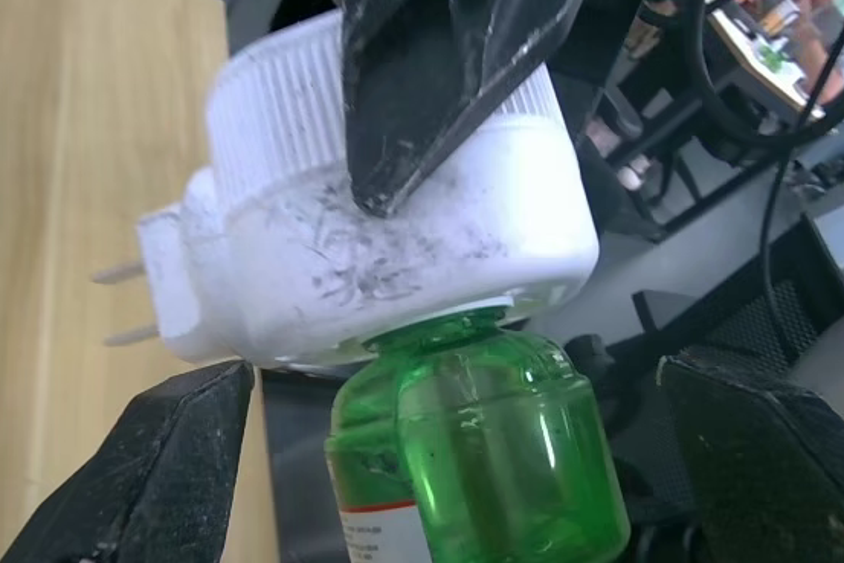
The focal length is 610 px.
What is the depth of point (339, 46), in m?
0.082
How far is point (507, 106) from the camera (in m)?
0.085
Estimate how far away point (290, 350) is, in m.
0.091
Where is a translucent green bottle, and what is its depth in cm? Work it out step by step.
Location: (472, 464)
Edges: (336, 495), (601, 426)
Apparent size = √((601 - 336)² + (495 - 426)²) = 274 px
Physical size ≈ 4.0 cm
Depth = focal length × physical size / apparent size = 610 × 4.0 / 274 = 8.9 cm
